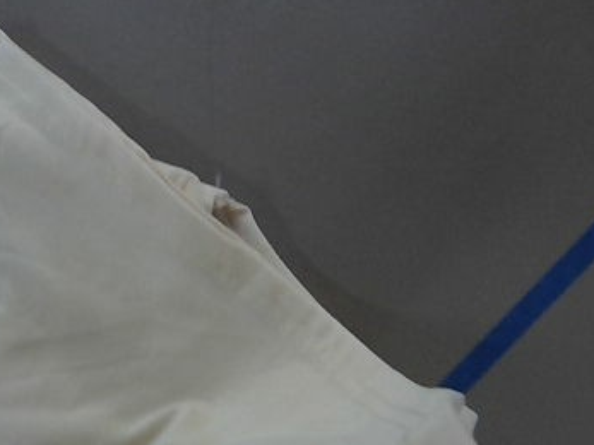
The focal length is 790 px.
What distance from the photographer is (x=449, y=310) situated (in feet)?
1.078

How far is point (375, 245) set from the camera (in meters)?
0.337

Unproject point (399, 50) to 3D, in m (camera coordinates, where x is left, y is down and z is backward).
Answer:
(-0.044, -0.073, -0.342)

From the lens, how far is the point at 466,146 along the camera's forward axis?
1.093 ft

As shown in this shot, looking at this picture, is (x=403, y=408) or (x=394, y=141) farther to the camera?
(x=394, y=141)

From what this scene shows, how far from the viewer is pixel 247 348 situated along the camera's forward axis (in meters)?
0.331

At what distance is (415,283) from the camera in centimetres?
33.2

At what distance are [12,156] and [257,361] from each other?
0.149 meters

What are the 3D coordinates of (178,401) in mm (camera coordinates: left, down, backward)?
(50, 76, -334)

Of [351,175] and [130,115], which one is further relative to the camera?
[130,115]

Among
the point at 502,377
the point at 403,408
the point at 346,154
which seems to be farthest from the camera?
the point at 346,154

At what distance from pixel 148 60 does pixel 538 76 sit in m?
0.172

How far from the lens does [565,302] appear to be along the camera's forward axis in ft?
1.047

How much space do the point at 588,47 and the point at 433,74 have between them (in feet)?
0.200

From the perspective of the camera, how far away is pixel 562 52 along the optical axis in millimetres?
328

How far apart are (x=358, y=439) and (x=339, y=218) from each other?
97mm

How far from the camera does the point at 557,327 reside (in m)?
0.319

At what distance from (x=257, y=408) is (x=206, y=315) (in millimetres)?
46

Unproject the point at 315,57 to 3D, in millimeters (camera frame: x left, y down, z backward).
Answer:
(-8, -72, -350)

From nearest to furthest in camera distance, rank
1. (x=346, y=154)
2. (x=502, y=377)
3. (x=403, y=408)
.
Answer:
(x=403, y=408) → (x=502, y=377) → (x=346, y=154)

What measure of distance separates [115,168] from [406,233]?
13.1 cm

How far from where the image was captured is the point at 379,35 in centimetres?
34.5

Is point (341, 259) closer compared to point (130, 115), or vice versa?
point (341, 259)
